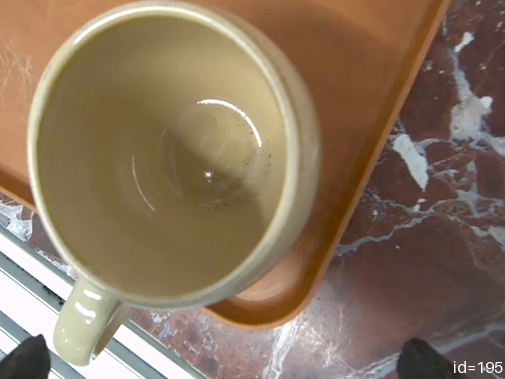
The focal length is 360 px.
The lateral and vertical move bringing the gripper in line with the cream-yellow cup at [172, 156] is 2 cm to the left and 0 cm up.
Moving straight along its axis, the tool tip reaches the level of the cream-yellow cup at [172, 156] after 10 cm.
